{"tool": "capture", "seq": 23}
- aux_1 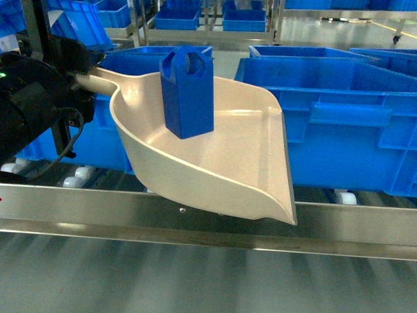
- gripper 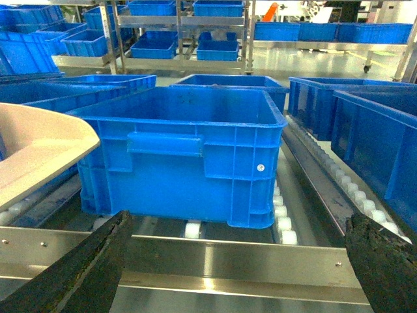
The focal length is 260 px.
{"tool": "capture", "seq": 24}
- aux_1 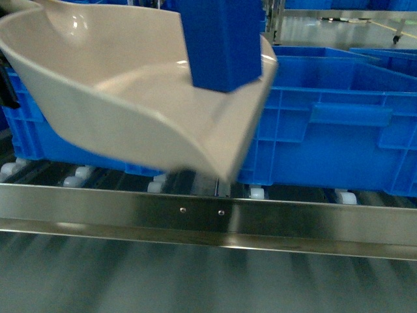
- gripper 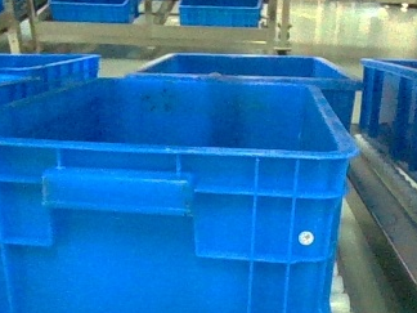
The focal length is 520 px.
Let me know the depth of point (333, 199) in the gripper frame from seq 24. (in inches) 13.6 inches.
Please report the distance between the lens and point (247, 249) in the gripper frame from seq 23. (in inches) 13.7 inches.
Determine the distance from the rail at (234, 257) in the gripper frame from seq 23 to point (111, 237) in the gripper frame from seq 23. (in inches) 11.8 inches.
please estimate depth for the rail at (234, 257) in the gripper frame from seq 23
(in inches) 13.9 inches.
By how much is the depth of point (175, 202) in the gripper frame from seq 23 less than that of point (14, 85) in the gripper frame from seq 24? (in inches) 13.0 inches.
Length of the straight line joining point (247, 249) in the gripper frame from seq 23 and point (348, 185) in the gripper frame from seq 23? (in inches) 12.3 inches.
